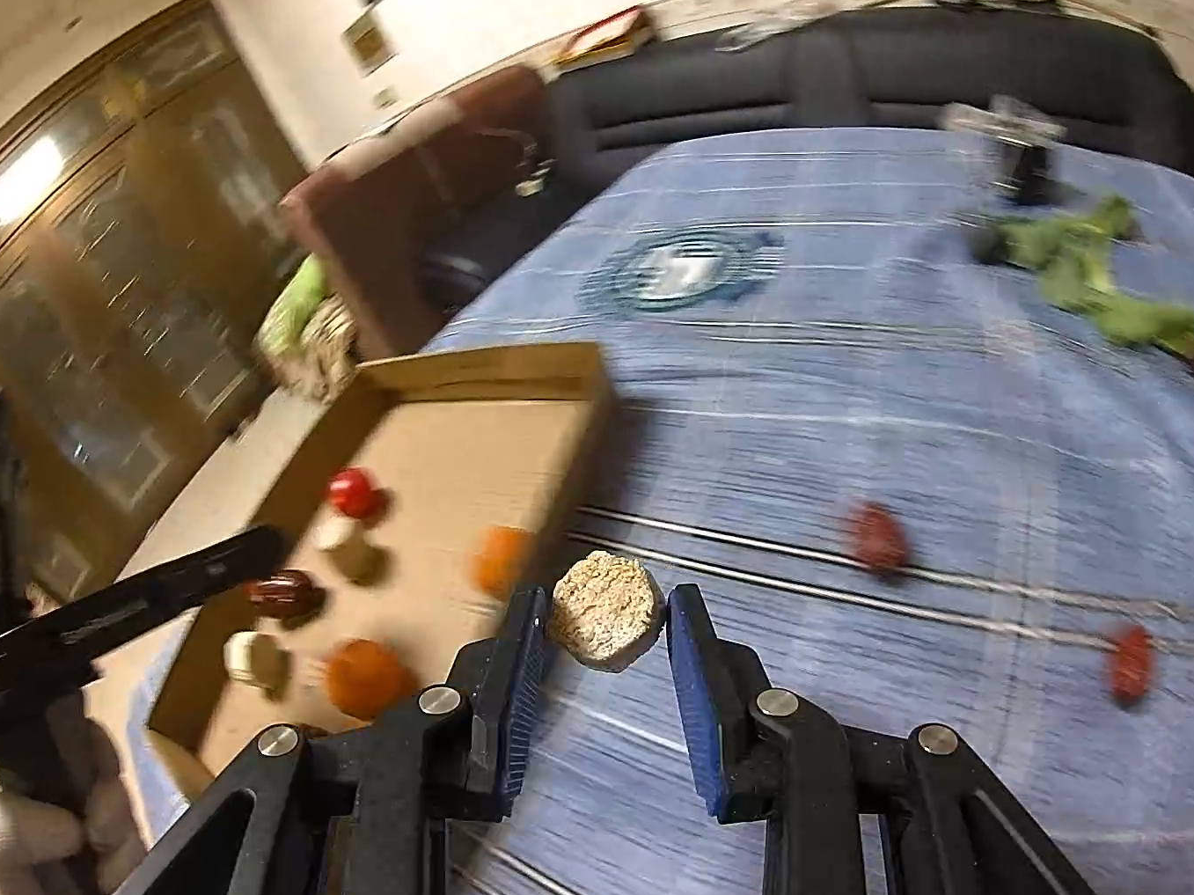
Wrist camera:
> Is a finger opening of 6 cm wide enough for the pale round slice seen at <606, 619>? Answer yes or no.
Yes
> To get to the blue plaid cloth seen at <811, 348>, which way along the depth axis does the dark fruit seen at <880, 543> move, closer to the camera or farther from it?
Farther
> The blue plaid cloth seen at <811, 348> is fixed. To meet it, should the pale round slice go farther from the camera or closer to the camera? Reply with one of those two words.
Farther
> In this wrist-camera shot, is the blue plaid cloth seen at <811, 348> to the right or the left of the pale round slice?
Right
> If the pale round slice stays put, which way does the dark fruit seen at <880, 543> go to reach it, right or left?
Left
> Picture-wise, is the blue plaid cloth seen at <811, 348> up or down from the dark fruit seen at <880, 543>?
Up
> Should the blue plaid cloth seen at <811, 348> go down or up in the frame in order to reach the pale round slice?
Down
